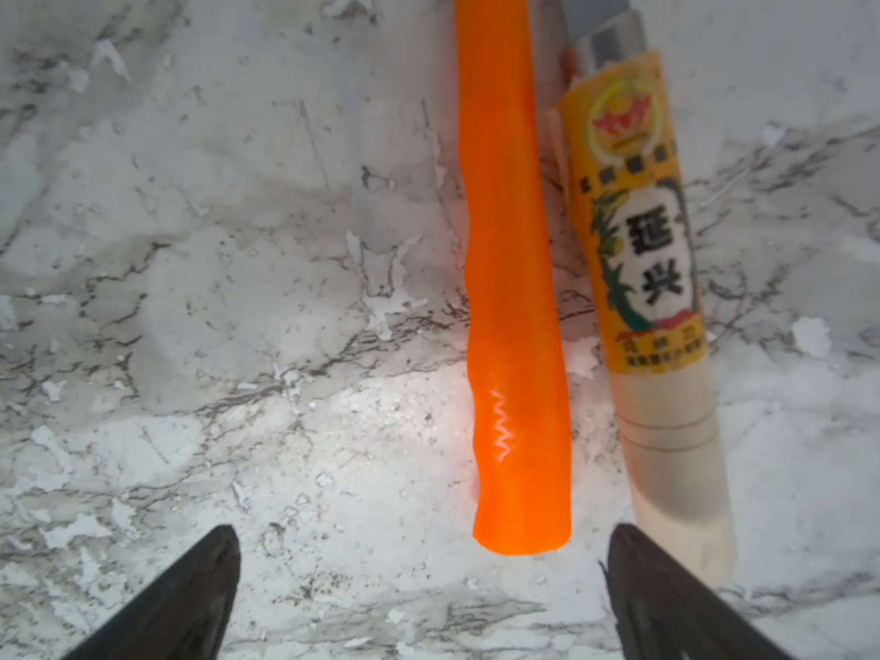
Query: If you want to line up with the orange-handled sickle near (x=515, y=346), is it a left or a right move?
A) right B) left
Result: A)
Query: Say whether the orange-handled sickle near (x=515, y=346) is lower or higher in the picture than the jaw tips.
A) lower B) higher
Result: B)
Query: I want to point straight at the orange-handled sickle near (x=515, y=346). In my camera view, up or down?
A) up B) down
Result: A)
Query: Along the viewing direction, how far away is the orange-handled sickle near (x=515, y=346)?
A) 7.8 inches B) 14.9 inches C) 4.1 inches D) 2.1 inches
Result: C)
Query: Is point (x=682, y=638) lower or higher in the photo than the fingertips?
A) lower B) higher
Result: A)
